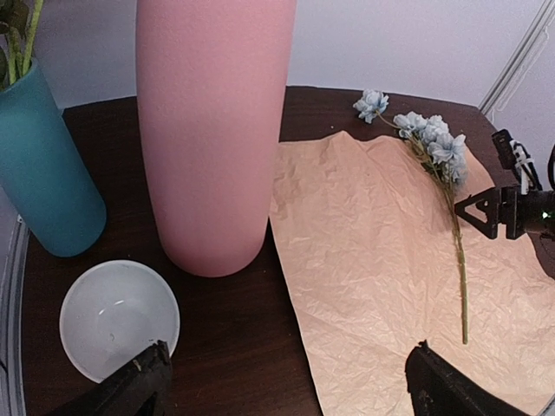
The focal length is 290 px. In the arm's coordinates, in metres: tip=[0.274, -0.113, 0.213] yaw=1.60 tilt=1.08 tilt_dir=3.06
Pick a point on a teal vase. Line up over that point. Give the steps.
Teal vase: pixel (45, 178)
Going straight down, the gripper lands at: (250, 387)
Error right in the picture ≈ -0.204 m
Error up in the picture ≈ 0.128 m
Picture right, in the arm's axes = (cos(yaw), sin(yaw)) = (cos(1.60), sin(1.60)) = (-0.029, 1.000)
Picture up, in the arm's axes = (-sin(yaw), cos(yaw)) = (-1.000, -0.029)
Move = error right * picture right + error up * picture up = -0.204 * (-0.029, 1.000) + 0.128 * (-1.000, -0.029) = (-0.122, -0.208) m
Goal = tip + move = (0.274, -0.113) + (-0.122, -0.208) = (0.152, -0.321) m
Length of the move = sqrt((-0.122)^2 + (-0.208)^2) = 0.241 m
Lined up to begin with (within 0.02 m)? 0.241 >= 0.02, so no
